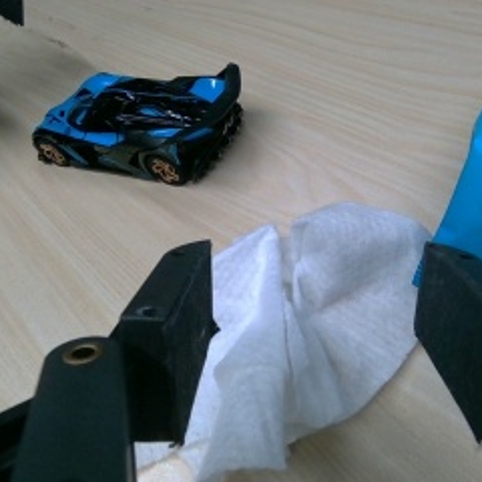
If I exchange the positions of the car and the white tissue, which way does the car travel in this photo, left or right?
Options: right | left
right
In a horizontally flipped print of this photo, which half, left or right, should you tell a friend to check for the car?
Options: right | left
right
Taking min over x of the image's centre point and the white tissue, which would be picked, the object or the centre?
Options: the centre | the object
the centre
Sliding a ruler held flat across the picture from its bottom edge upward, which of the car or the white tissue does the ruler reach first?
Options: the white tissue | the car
the white tissue
